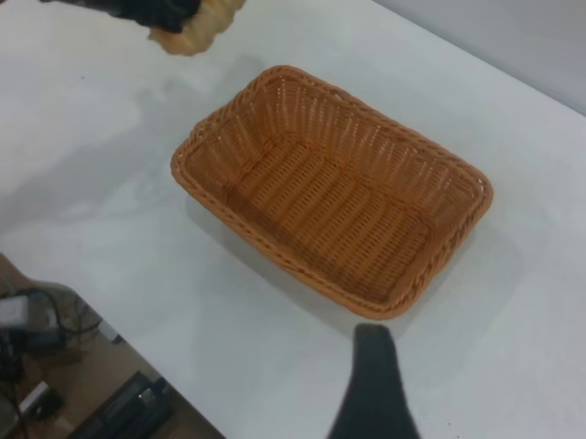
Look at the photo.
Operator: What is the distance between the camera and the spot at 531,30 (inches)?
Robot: 26.7 in
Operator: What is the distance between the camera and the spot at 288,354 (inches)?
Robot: 22.5 in
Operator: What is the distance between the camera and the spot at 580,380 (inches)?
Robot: 21.6 in
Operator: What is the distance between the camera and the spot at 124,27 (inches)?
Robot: 31.6 in
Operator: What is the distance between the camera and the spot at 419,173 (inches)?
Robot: 23.8 in
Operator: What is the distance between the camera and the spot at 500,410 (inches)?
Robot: 21.2 in
